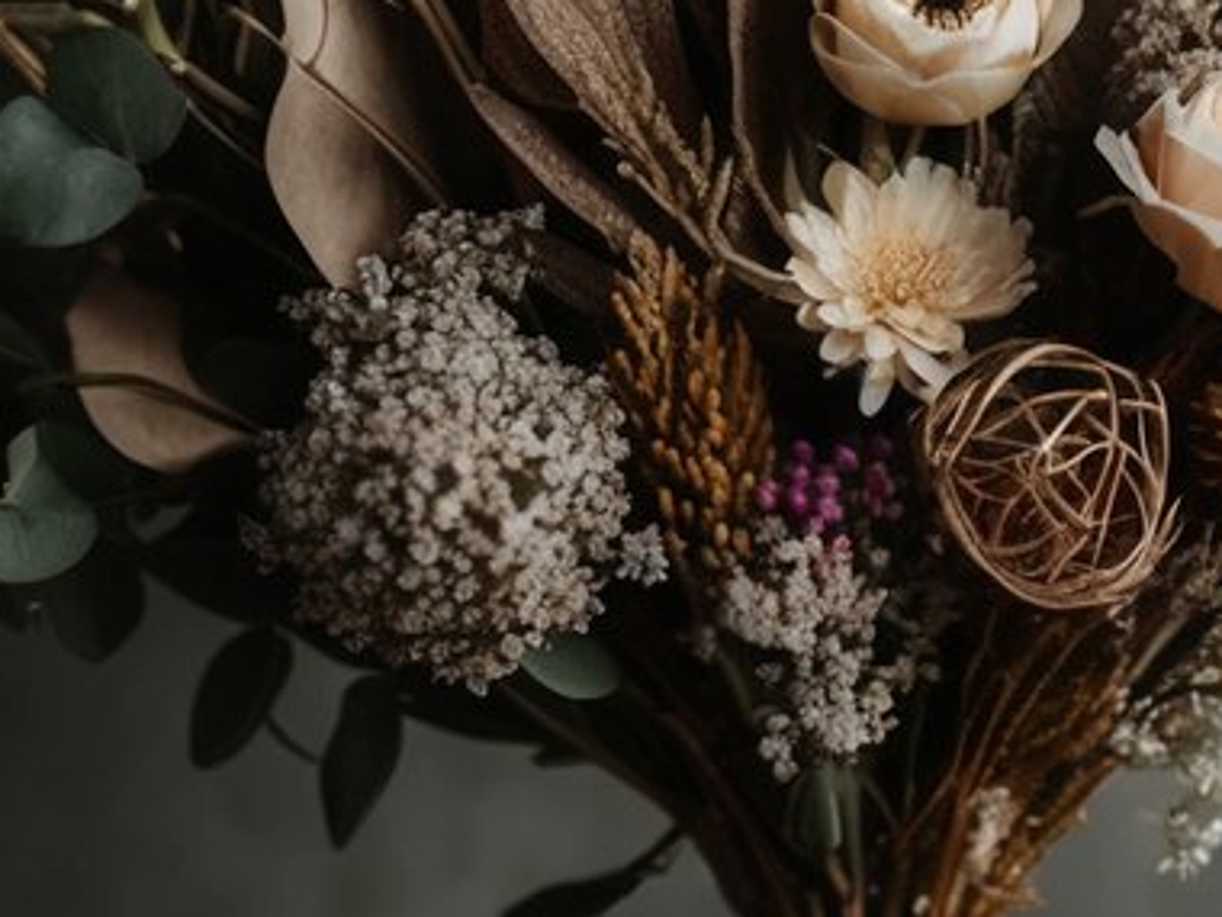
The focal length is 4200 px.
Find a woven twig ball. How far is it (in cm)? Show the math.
Location: (1053, 474)
Edge pixels: (985, 358), (1127, 596)
Span in the image = √((1127 - 985)² + (596 - 358)²) = 277 px
True span ≈ 4.2 cm
Depth = focal length × true span / span in the image = 4200 × 4.2 / 277 = 63.7 cm
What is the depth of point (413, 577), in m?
0.64
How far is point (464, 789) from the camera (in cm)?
95.5
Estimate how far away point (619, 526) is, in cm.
64.8
